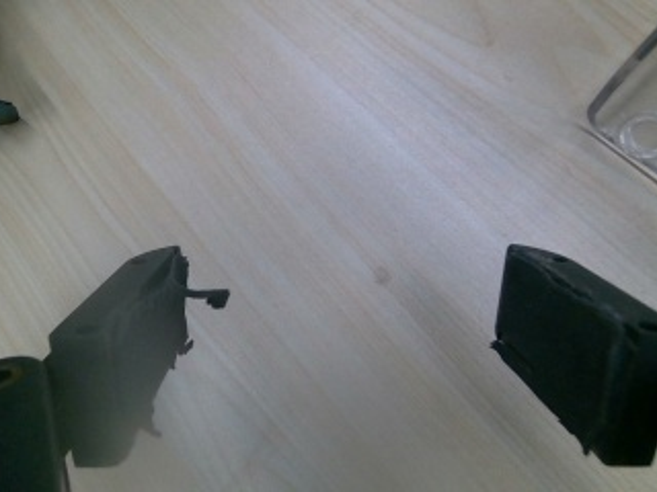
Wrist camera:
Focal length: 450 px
(1) Report the point-to-point distance between pixel (296, 288) and pixel (198, 140). Give it in cm.
Solution: Around 7.6cm.
(2) Which of pixel (198, 140) and pixel (557, 160) is the camera farther from?
Solution: Pixel (198, 140).
(3) Where along the depth axis is pixel (520, 359), counting from the camera in cm?
Solution: Around 9.1cm.
(4) Estimate the camera's range to pixel (514, 361). Give it in cm.
Solution: Around 9.3cm.
(5) How far off is pixel (48, 177) from pixel (514, 361) in cm?
Solution: Around 20.3cm.
(6) I want to know how far pixel (48, 177) is from the camera. Give it in cm.
Solution: Around 19.6cm.
